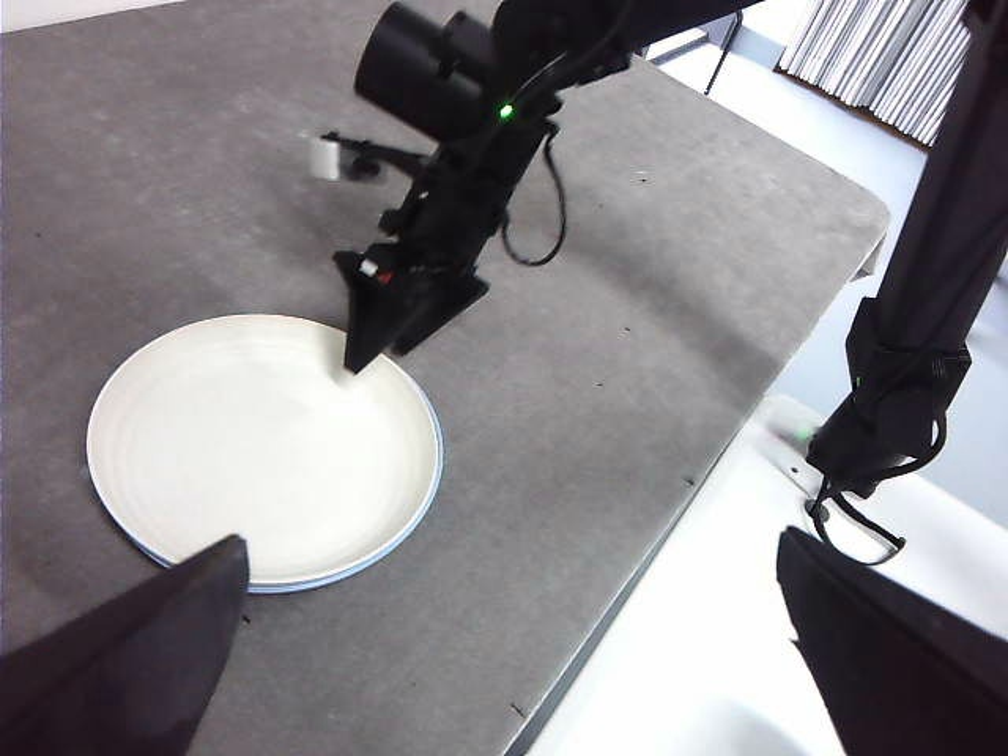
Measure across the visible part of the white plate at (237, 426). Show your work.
Physical span ≈ 21.7 cm
Opposite edges: (97, 399), (428, 502)
Span in pixels = √((428 - 97)² + (502 - 399)²) = 347 px
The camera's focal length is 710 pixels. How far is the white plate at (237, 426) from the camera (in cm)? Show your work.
Distance = focal length · physical span / span in pixels = 710 · 21.7 / 347 = 44.4 cm
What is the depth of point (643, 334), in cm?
64.7
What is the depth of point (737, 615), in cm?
47.4
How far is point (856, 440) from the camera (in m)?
0.534
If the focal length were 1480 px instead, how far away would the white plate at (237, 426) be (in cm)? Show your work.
Distance = focal length · physical span / span in pixels = 1480 · 21.7 / 347 = 92.6 cm
